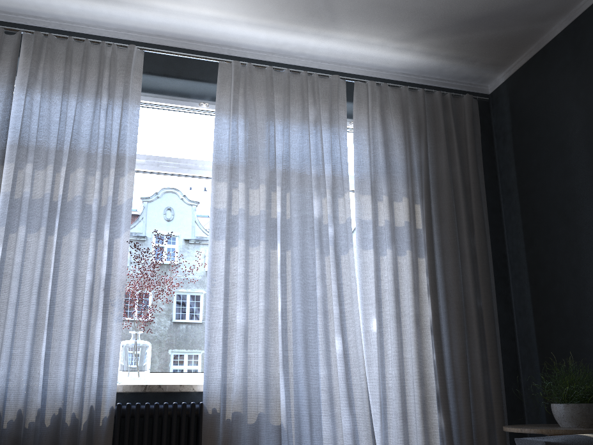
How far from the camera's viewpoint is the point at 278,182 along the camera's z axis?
11.2ft

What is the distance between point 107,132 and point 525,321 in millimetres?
2832

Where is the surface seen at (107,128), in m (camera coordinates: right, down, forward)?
(-1.05, -0.52, 3.19)

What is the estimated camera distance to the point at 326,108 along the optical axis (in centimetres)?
368

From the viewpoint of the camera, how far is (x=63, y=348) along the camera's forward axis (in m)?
2.85

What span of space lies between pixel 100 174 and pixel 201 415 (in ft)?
4.63

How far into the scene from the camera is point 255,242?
3232 mm

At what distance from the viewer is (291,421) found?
2965 millimetres

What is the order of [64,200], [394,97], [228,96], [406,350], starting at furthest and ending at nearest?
1. [394,97]
2. [228,96]
3. [406,350]
4. [64,200]

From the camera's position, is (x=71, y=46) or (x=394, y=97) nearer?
(x=71, y=46)

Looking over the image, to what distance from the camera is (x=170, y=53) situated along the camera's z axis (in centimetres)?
347

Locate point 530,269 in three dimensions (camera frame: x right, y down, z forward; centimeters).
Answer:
(152, 31, 365)

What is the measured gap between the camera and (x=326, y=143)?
11.8ft

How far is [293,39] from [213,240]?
146 centimetres

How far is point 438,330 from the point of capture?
3.35 metres

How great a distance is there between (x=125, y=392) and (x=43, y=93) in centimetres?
169

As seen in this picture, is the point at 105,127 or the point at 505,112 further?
the point at 505,112

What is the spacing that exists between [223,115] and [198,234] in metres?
0.76

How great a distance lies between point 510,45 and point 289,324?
7.76ft

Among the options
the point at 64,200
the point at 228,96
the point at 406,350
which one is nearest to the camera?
the point at 64,200

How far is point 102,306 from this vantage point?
9.74ft

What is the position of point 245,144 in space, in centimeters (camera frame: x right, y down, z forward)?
(-31, -47, 343)

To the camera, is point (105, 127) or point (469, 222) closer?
point (105, 127)
